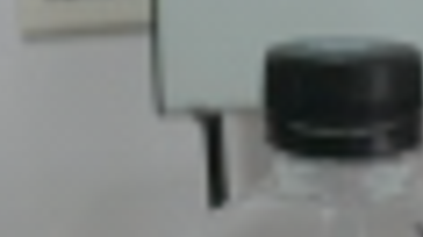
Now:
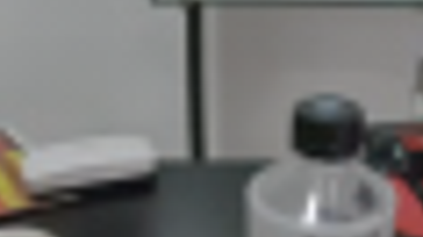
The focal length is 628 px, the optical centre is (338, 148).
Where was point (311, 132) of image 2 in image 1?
moved
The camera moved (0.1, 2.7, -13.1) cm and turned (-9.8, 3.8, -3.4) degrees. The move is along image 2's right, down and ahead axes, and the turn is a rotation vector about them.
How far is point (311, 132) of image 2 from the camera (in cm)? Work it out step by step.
Match in image 1: it moved, so can't triangulate
Depth ≈ 25.0 cm
